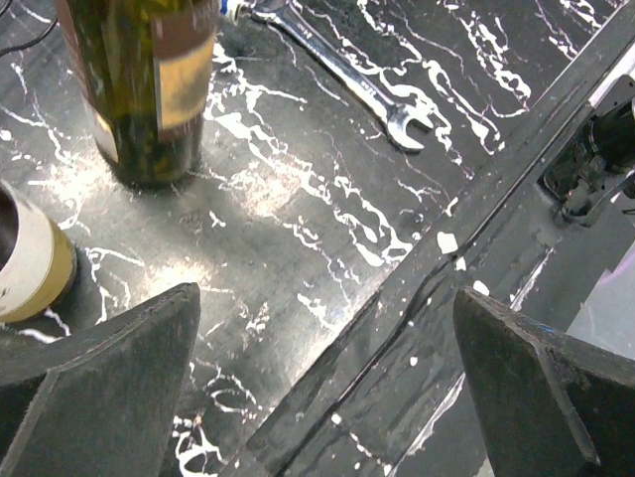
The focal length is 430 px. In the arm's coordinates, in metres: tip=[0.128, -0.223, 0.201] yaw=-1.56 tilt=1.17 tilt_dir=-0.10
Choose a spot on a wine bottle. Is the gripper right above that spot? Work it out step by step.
Wine bottle: pixel (152, 89)
Where the gripper would land: (264, 331)
Offset right in the image: about -0.077 m
Offset up in the image: about 0.112 m
Image right, in the arm's axes = (cos(yaw), sin(yaw)) = (cos(-1.56), sin(-1.56)) = (0.011, -1.000)
Image up, in the arm's axes = (-sin(yaw), cos(yaw)) = (1.000, 0.011)
Move = offset right * image right + offset up * image up = -0.077 * (0.011, -1.000) + 0.112 * (1.000, 0.011) = (0.111, 0.078) m
New position = tip + move = (0.128, -0.223) + (0.111, 0.078) = (0.239, -0.145) m
Length of the move = sqrt(0.111^2 + 0.078^2) = 0.136 m
Lined up (within 0.02 m)? 0.136 >= 0.02, so no
